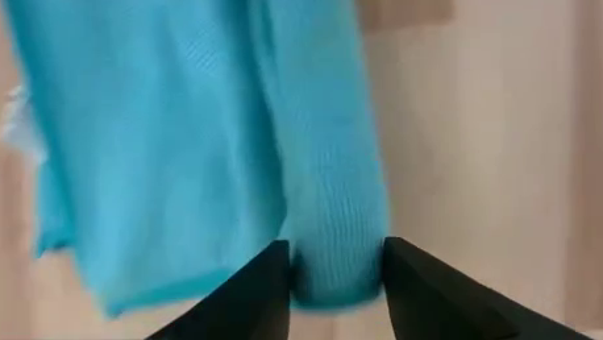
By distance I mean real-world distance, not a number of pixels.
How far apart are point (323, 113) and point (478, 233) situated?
77 mm

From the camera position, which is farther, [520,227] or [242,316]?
[520,227]

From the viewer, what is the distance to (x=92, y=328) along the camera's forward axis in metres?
0.180

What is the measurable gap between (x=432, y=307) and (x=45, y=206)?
6.86 inches

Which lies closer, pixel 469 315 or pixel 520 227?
pixel 469 315

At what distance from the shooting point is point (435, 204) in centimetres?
15.1

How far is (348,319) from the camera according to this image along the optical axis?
0.515ft

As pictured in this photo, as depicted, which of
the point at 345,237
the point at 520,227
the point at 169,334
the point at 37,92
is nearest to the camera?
the point at 169,334

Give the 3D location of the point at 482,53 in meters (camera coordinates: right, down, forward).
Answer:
(0.062, -0.040, 0.148)

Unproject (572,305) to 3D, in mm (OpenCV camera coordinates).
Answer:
(90, 45, 141)

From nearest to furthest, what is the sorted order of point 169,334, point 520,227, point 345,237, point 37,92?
point 169,334, point 345,237, point 520,227, point 37,92

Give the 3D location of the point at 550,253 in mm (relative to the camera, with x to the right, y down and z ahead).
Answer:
(84, 28, 143)

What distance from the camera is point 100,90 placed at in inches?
6.80

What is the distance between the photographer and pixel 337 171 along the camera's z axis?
107 millimetres

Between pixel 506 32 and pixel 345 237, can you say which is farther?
pixel 506 32

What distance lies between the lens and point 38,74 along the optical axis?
0.582 feet

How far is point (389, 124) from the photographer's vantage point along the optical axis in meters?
0.154

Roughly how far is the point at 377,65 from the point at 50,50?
13.4 cm

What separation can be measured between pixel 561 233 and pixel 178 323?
5.19 inches

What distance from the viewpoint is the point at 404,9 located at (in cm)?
15.3

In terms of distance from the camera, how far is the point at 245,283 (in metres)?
0.077

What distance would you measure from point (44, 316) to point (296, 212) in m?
0.149

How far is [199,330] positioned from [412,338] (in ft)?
0.148
